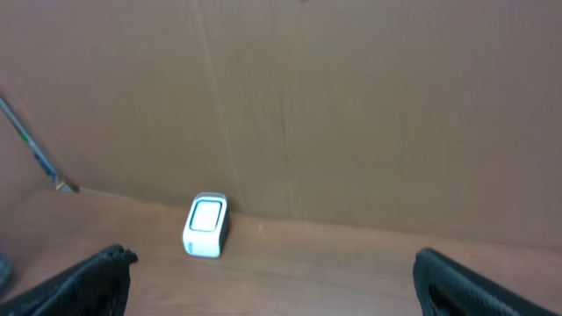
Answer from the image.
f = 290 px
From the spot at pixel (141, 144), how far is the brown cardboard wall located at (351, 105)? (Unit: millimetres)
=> 545
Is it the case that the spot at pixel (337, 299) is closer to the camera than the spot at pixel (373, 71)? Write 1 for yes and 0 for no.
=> 0
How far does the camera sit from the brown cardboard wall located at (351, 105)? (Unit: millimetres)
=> 532
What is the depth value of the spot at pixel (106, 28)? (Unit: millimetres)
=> 569
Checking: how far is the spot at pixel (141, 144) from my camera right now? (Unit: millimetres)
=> 748
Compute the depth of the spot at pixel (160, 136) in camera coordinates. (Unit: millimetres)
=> 712
